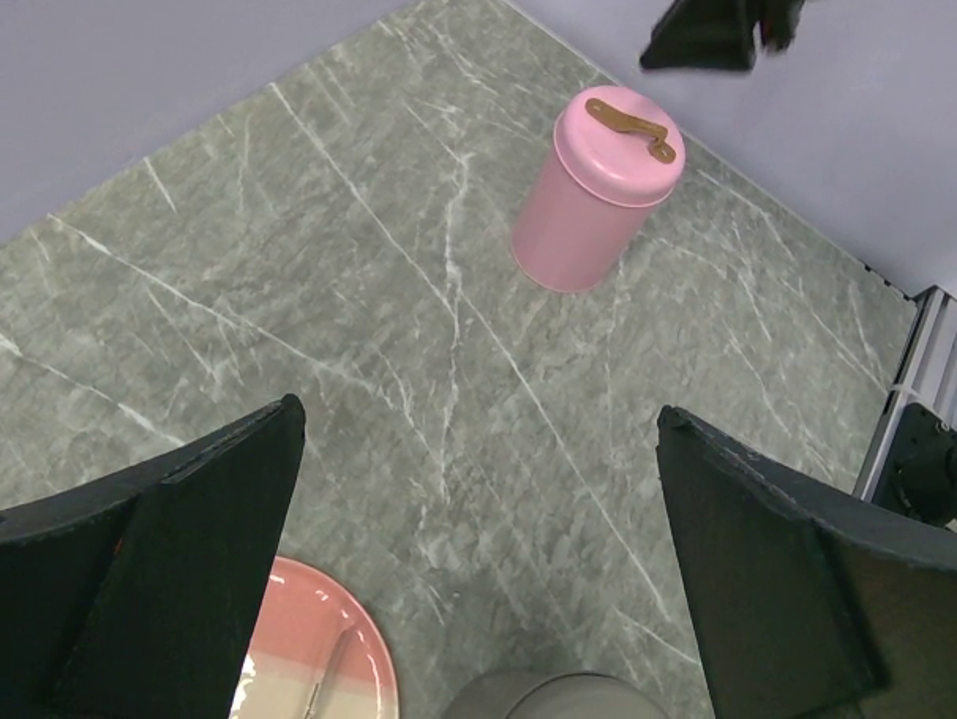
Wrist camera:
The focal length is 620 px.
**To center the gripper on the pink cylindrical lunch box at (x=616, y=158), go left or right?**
With respect to the fingers, the pink cylindrical lunch box at (x=616, y=158) is located on the right.

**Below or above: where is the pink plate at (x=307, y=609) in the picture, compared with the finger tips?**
The pink plate at (x=307, y=609) appears below the finger tips in the picture.

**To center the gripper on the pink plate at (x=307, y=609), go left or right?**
With respect to the fingers, the pink plate at (x=307, y=609) is located on the left.

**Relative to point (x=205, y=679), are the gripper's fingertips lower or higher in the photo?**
The gripper's fingertips are higher in the photo.

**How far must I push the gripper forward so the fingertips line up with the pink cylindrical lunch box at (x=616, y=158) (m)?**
For the fingertips to be even with the pink cylindrical lunch box at (x=616, y=158), the arm must advance 0.328 m.

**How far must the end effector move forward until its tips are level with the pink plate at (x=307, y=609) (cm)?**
Only counting the approach direction, the pink plate at (x=307, y=609) is forward of the fingertip plane by 4.4 cm.

